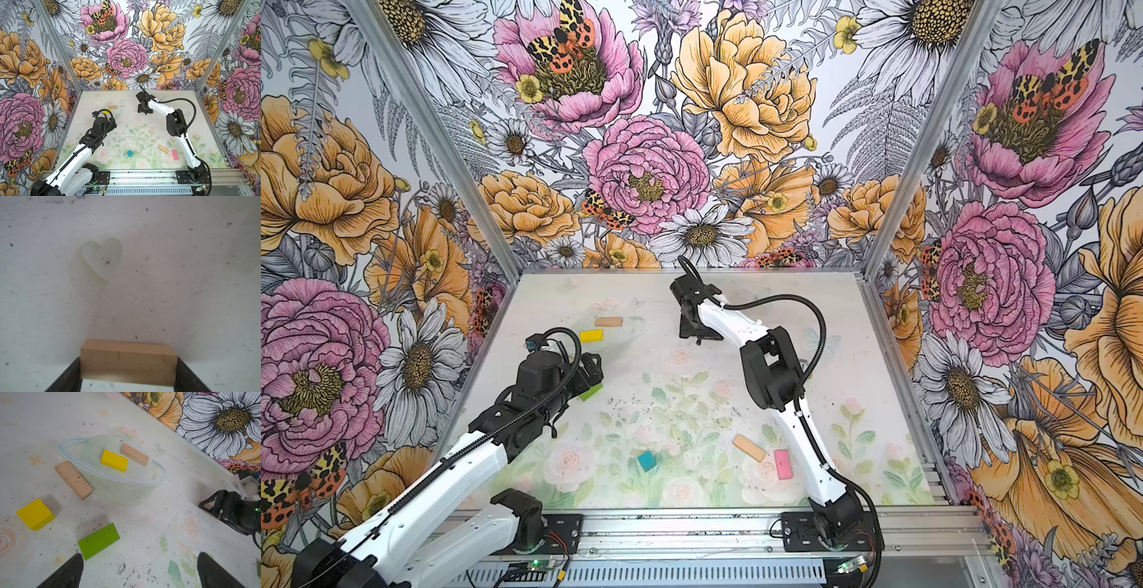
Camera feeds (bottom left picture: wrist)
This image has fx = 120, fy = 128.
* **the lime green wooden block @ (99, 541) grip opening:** 30 millimeters
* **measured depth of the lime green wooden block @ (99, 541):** 192 millimeters
